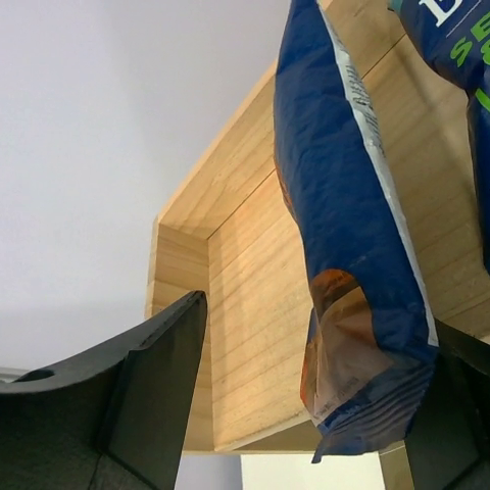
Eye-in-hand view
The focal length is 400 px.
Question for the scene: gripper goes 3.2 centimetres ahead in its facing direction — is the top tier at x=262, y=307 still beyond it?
yes
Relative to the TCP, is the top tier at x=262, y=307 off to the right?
no
